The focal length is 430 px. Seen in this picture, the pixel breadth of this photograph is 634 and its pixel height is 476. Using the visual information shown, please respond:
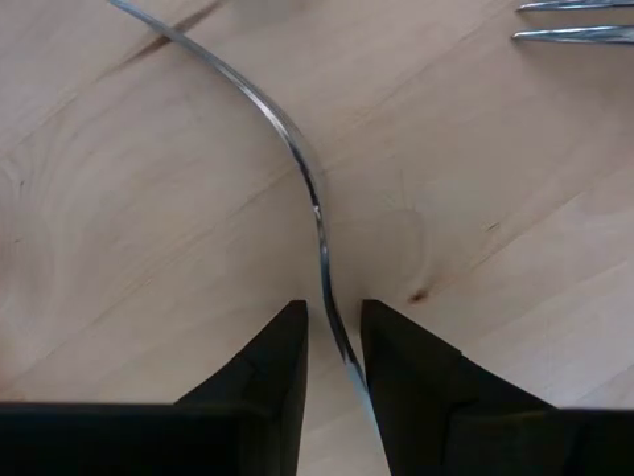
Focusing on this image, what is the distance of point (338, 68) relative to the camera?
0.343 feet

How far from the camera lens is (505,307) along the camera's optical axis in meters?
0.116

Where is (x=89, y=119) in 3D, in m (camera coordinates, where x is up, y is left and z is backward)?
(0.029, 0.056, -0.102)

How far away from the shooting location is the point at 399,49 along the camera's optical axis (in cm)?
10.5

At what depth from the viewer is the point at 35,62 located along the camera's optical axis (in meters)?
0.100

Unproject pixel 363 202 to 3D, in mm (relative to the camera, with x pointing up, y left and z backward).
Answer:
(9, -12, -109)

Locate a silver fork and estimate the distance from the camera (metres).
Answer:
[288, 126], 0.106 metres

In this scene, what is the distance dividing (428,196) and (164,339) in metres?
0.078

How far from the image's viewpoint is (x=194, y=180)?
10.6 centimetres

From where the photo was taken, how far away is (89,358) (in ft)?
0.364

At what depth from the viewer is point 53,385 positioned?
0.366 feet

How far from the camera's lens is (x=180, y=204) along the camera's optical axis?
107mm

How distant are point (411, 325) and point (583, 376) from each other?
0.065 m

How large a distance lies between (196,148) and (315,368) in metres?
0.065

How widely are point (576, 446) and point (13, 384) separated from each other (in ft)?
0.427
